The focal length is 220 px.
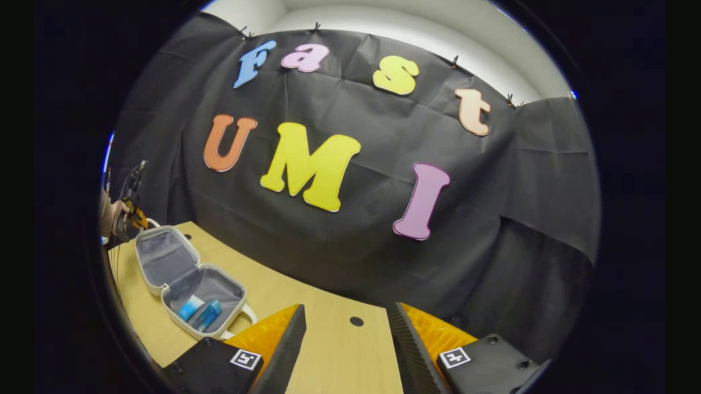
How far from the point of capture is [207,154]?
31.56 inches

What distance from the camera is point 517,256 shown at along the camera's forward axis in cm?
64.1

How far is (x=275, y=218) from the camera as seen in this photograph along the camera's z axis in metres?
0.771

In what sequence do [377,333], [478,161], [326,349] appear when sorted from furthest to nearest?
[478,161], [377,333], [326,349]

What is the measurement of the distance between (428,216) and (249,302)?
723 millimetres

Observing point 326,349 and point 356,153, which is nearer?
point 326,349

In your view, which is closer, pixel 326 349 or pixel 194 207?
pixel 326 349

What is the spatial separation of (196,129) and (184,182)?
32.3 centimetres

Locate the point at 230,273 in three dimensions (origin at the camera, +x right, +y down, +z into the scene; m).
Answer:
(-0.452, 0.312, 0.632)

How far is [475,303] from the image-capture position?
0.707 m

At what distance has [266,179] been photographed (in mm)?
776

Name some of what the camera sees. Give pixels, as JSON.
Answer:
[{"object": "open suitcase", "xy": [188, 282]}]

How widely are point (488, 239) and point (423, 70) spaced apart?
3.086 ft

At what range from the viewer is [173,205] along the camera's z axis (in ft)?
2.730

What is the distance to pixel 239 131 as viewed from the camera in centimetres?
79.3

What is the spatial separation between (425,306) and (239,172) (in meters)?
1.062

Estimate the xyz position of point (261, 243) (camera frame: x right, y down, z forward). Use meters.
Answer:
(-0.371, 0.210, 0.786)

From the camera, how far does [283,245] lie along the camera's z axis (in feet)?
2.556
